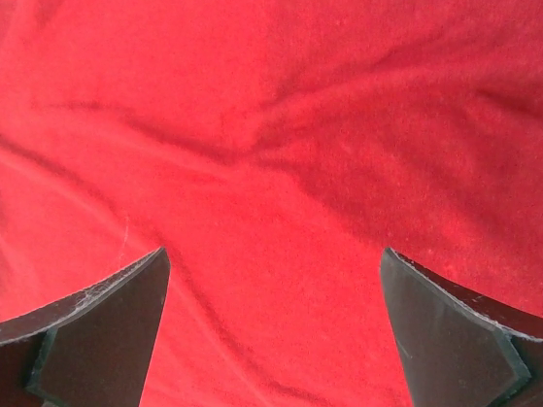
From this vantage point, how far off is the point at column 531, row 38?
About 17.6 cm.
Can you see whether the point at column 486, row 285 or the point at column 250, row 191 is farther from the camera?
The point at column 250, row 191.
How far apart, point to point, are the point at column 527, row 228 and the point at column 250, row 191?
About 15.9 cm.
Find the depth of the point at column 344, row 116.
About 22.0 cm.
